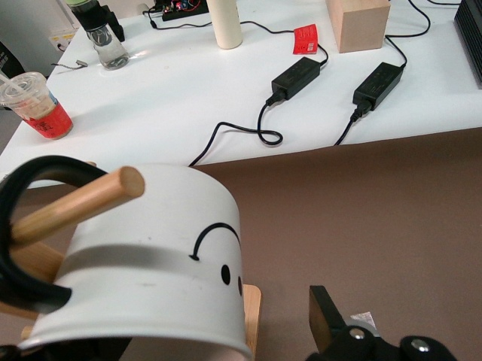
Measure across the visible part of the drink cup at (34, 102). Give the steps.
Real span ≈ 8.4 cm
Edge pixels: (22, 119), (47, 86)
Span in the image = √((47 − 22)² + (119 − 86)²) = 41 px
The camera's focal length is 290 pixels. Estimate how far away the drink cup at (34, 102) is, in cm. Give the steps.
Distance = focal length × real span / span in the image = 290 × 8.4 / 41 = 59.4 cm
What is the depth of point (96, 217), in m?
0.126
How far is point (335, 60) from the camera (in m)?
0.655
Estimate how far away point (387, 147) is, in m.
0.484
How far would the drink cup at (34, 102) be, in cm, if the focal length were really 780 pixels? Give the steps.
Distance = focal length × real span / span in the image = 780 × 8.4 / 41 = 159.8 cm
